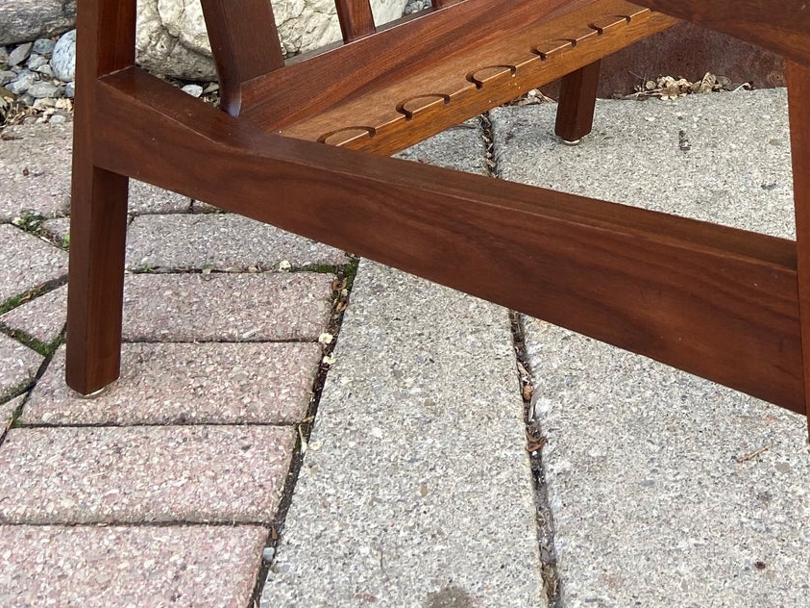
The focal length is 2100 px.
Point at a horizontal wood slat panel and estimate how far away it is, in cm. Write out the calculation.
Location: (489, 239)
Edge pixels: (101, 117), (797, 336)
Apparent size = √((797 − 101)² + (336 − 117)²) = 730 px
True size ≈ 52.4 cm
Distance from the camera = focal length × true size ÷ apparent size = 2100 × 52.4 ÷ 730 = 150.7 cm
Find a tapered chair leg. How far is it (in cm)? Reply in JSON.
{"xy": [90, 64], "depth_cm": 179.7}
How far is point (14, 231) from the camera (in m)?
2.29
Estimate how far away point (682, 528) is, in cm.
179.0
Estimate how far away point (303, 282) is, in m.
2.19
